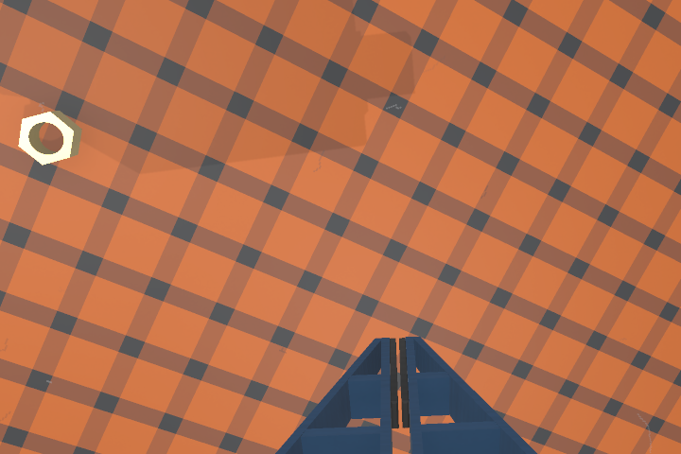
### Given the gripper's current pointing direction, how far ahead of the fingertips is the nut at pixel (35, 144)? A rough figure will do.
6 centimetres

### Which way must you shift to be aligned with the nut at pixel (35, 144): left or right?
left

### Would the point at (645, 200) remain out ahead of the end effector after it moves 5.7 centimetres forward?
yep

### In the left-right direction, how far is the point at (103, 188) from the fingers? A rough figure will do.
8 centimetres to the left

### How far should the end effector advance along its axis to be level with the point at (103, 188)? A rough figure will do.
7 centimetres

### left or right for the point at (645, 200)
right

